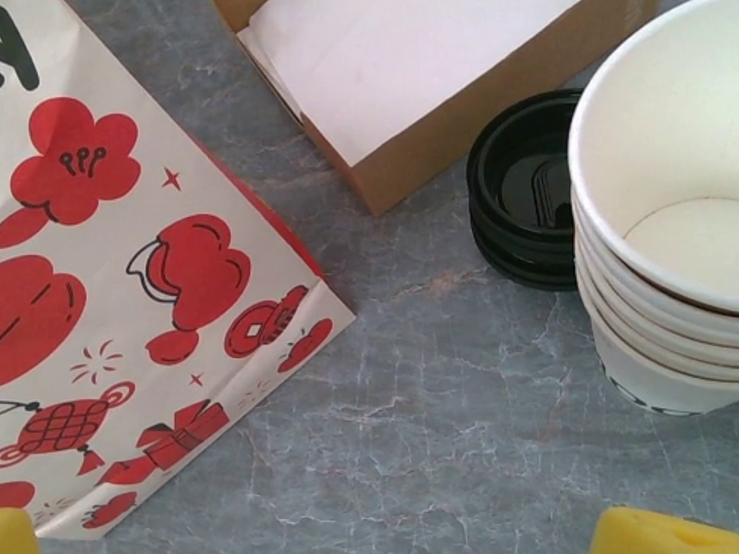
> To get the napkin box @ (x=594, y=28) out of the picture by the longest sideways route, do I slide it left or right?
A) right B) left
B) left
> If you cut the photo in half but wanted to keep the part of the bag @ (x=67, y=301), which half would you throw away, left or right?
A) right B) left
A) right
